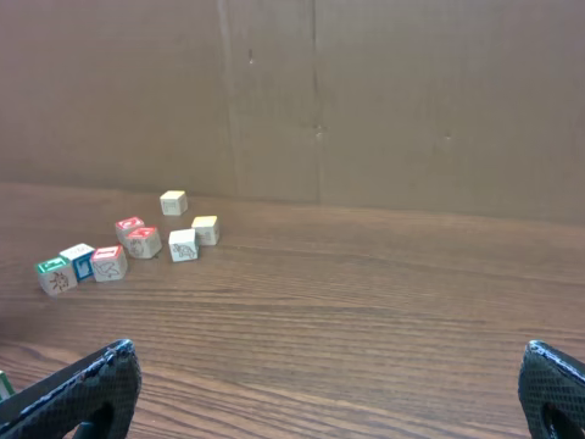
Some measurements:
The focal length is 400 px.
Between pixel [440, 207] and pixel [433, 335], the one more in the foreground is pixel [433, 335].
Between pixel [117, 420] and pixel [540, 123], the one more in the foreground is pixel [117, 420].
Between pixel [512, 390] and pixel [141, 270], the one more in the foreground is pixel [512, 390].
Looking through the camera, pixel [564, 346] is about 331 mm away.
The Euclidean distance from pixel [564, 346] to pixel [433, 335] measures 115 mm.
